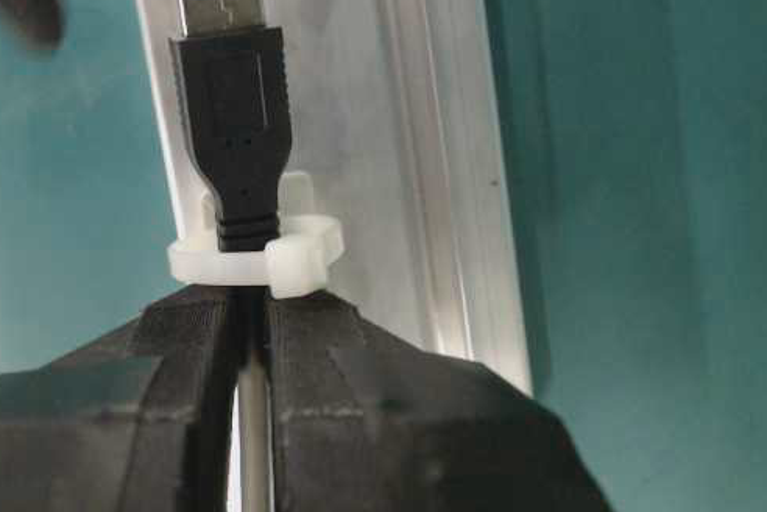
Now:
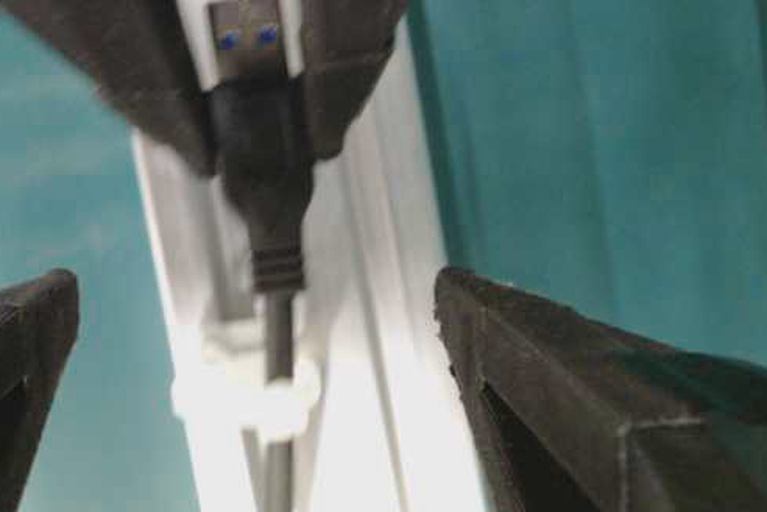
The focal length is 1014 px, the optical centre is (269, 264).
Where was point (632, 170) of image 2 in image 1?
[700, 14]
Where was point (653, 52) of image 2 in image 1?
out of view
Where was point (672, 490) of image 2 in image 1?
on the gripper
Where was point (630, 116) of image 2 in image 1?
out of view
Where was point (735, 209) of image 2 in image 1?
out of view
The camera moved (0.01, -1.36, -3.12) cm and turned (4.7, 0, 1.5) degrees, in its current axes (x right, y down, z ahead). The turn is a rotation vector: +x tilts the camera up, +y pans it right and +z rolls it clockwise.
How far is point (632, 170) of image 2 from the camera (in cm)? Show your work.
In image 1: (700, 14)
Lens distortion: small
With the camera's turn undone = (700, 14) rotated by (-4.7, 0, -1.5) degrees = (687, 90)
Disparity in y = 90 − 170 = -80 px
Pixels from centre = 90 − 264 = -174 px
Depth = (focal length × move down − pixels from centre × move ahead) / disparity = (1014 × (-1.36) − (-174) × (-3.12)) / (-80) = (-1379.04 − 542.88) / (-80) = -1921.92 / (-80) = 24.0 cm
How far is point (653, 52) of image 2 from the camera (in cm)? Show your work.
In image 1: out of view, so can't triangulate
Estimated depth ≈ 23.5 cm
